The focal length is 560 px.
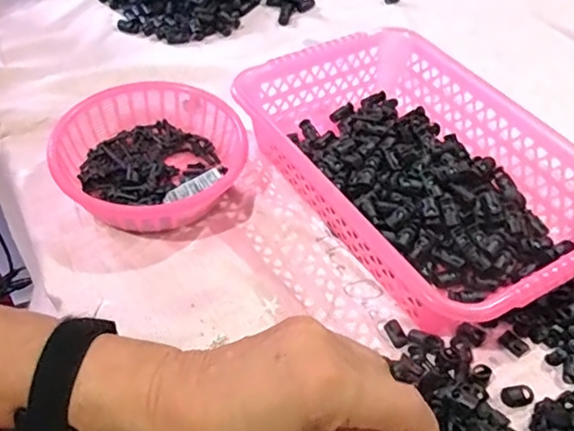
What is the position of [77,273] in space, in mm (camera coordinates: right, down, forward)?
(-173, 48, 450)

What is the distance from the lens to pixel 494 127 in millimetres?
540

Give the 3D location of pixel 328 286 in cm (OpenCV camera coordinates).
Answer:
(3.3, 5.8, 46.3)

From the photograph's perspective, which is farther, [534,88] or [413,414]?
[534,88]

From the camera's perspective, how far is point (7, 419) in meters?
0.264

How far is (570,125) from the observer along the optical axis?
0.633m

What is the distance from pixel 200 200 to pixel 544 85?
1.476ft

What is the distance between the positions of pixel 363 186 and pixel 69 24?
0.443 metres

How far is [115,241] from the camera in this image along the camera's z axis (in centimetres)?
47.4

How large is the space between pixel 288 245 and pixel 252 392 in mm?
249

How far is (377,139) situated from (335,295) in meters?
0.178

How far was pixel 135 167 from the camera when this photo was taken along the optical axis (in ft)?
1.683

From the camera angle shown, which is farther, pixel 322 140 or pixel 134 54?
pixel 134 54

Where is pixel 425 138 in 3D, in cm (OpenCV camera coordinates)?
(13.2, -7.4, 56.0)

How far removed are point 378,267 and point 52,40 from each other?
0.492 metres

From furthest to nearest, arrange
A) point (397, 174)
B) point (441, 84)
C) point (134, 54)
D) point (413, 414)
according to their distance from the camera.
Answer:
point (134, 54), point (441, 84), point (397, 174), point (413, 414)

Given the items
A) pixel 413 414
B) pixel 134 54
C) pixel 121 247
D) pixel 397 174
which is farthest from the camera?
pixel 134 54

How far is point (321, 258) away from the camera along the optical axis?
48.1 centimetres

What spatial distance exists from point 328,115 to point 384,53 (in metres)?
0.086

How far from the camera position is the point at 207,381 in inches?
10.06

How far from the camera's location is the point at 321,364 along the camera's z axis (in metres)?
0.245

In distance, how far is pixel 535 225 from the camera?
51.3cm

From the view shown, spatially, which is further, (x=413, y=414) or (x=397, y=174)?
(x=397, y=174)
